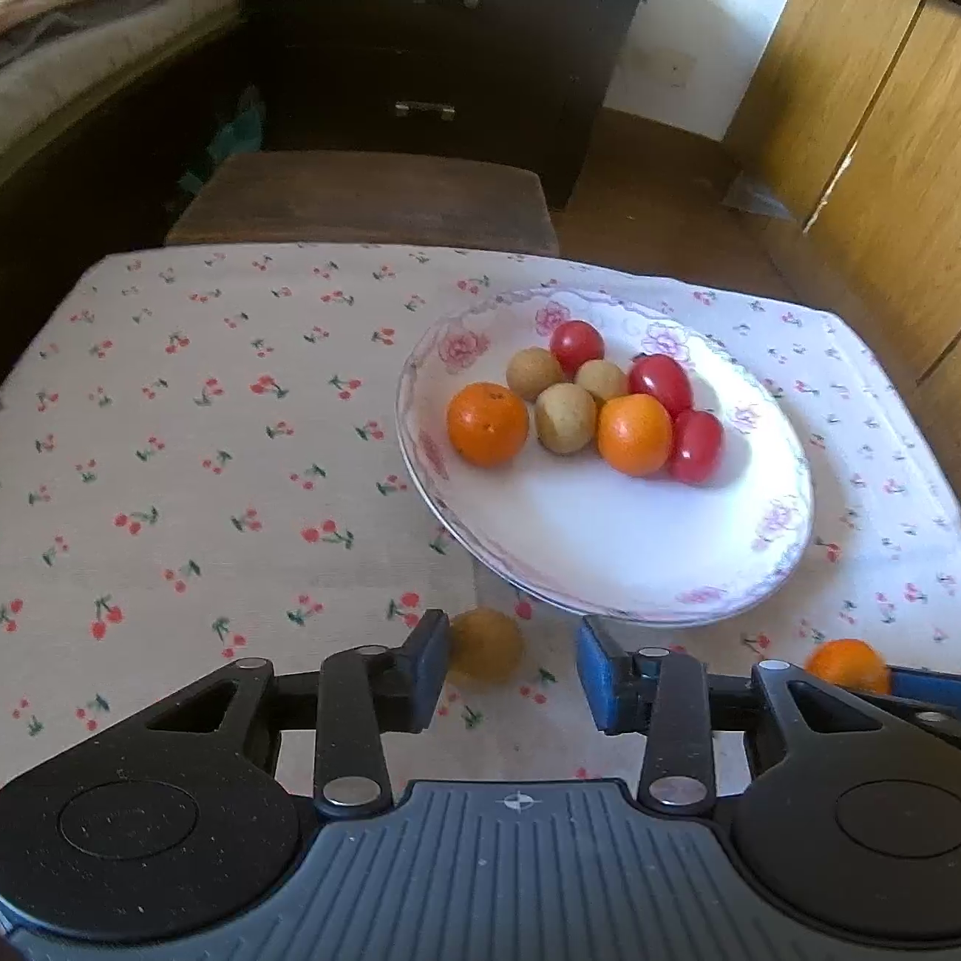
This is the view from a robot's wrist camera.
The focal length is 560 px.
- width of the small tan fruit at column 566, row 412 in scene (cm): 3
- the small tan fruit at column 566, row 412 z distance from camera (cm): 23
- straight-line distance the low wooden stool at column 283, row 195 to the small tan fruit at column 566, row 412 (cm): 29
- distant one of the floral plate at column 591, row 538, the low wooden stool at column 283, row 195: low wooden stool
